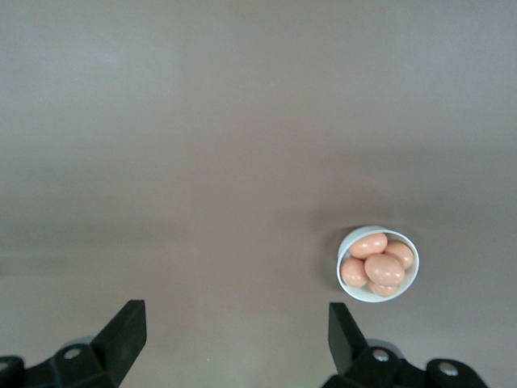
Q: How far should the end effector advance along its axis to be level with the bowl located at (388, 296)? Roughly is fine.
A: 286 mm or so.
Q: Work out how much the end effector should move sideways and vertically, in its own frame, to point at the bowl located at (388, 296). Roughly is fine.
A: It's 204 mm to the right and 125 mm down in the gripper's frame.
